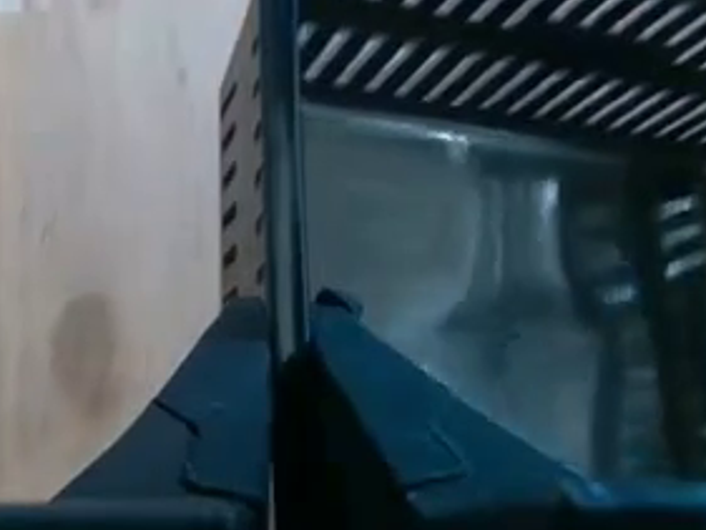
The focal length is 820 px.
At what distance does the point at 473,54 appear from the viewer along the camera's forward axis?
0.589 feet

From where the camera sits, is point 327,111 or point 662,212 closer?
point 327,111

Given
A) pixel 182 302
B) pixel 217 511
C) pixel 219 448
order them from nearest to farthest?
pixel 217 511 < pixel 219 448 < pixel 182 302

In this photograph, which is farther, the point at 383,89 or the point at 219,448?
the point at 383,89

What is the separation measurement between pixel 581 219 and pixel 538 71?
45mm

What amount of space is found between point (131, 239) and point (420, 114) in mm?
87

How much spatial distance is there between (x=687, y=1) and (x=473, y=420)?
0.13 metres

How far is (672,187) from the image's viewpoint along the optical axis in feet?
0.76

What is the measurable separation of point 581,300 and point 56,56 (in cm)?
16.1

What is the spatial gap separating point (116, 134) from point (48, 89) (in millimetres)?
26

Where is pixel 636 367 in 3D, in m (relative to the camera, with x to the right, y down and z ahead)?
(0.066, 0.024, 0.213)

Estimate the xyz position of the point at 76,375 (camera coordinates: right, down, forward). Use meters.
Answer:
(-0.074, 0.030, 0.213)

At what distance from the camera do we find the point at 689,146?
0.746ft

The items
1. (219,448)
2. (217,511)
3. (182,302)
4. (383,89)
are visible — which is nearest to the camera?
(217,511)

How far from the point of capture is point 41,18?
236mm

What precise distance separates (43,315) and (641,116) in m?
0.16

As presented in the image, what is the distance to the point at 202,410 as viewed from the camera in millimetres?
73

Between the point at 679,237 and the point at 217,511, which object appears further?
the point at 679,237

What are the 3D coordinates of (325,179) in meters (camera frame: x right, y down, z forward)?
(-0.007, -0.019, 0.186)

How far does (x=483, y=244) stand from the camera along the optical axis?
20.2 cm

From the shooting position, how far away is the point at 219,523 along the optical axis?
0.117 feet

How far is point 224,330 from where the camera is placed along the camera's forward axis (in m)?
0.09

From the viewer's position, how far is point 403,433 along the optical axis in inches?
2.87
